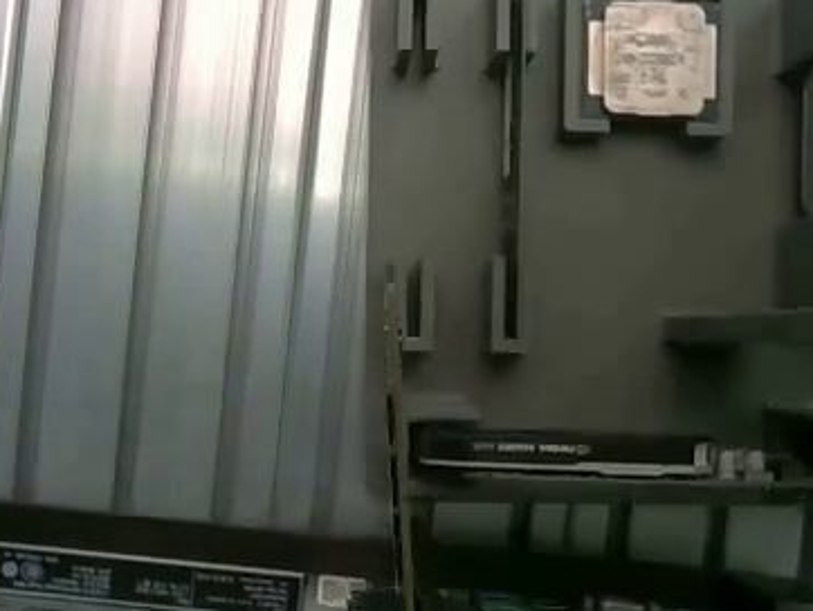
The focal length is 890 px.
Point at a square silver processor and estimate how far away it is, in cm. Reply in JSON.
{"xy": [652, 46], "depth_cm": 33.0}
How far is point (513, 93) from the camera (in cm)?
33.0
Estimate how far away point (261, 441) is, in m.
0.347
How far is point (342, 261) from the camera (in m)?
0.348
